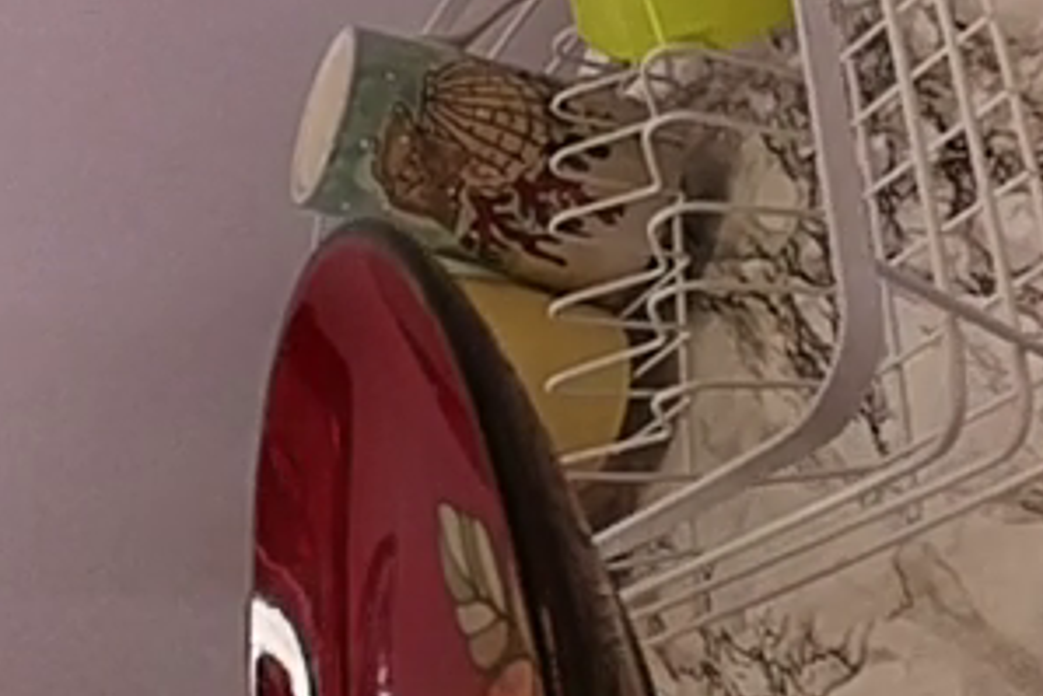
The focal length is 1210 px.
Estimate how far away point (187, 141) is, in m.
0.668
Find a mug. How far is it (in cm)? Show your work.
Location: (432, 138)
Edges: (457, 254), (517, 68)
Size in the image = √((517 − 457)² + (254 − 68)²) = 195 px
True size ≈ 7.7 cm
Depth = focal length × true size ÷ size in the image = 1210 × 7.7 ÷ 195 = 47.8 cm
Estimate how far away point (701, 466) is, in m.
0.465
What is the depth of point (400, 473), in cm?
16.6
